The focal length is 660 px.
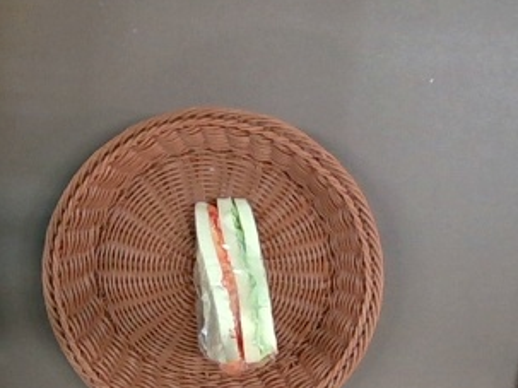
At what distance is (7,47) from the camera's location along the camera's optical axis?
598mm

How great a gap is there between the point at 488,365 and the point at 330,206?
225mm

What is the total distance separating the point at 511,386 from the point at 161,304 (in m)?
0.34

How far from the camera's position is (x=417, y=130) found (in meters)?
0.61

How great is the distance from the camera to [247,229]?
575 millimetres

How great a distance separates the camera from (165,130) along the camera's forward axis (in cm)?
55.7

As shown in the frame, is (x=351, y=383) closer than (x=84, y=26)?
No

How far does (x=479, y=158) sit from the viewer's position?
24.22 inches

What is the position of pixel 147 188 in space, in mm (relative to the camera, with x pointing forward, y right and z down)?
(602, -102, -4)

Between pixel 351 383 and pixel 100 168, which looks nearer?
pixel 100 168

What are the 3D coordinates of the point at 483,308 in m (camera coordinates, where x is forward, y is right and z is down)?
(0.631, 0.210, 0.109)

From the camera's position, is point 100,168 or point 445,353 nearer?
point 100,168

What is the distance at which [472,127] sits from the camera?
61.2 cm

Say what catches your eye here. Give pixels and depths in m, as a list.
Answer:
- sandwich [234, 283]: 0.552 m

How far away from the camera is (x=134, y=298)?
616 mm

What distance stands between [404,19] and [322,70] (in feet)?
0.28

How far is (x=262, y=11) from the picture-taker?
0.60m

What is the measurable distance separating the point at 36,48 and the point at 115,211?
164 mm
